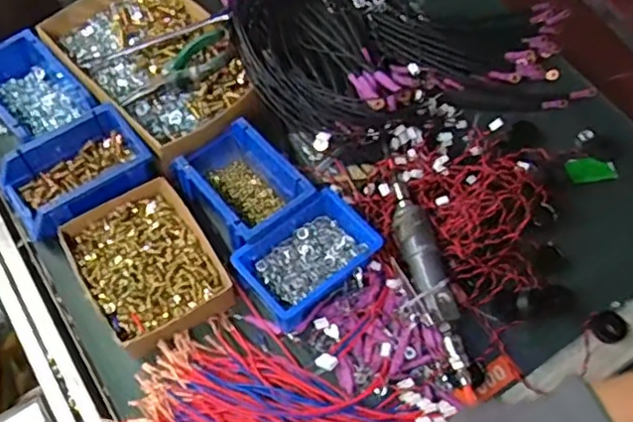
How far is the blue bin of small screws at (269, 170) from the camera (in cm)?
72.4
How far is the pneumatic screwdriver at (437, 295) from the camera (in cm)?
68.2
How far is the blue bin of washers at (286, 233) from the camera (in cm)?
68.9
